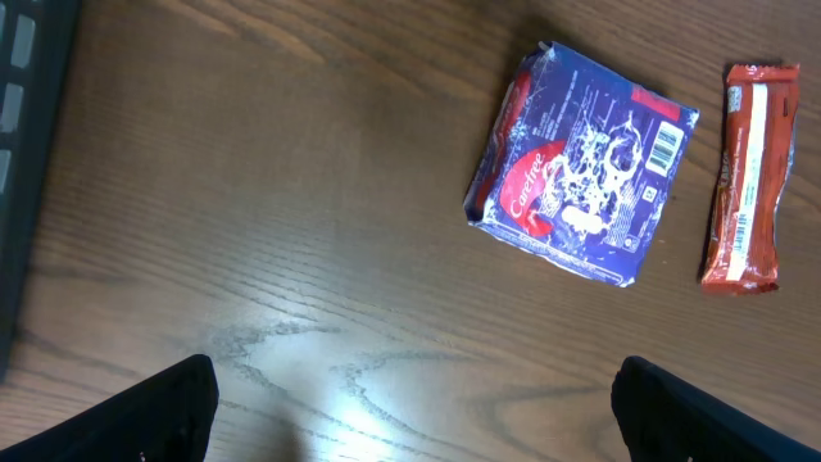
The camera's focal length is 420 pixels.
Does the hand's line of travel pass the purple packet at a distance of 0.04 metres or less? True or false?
false
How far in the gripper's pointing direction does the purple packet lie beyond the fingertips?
0.175 metres
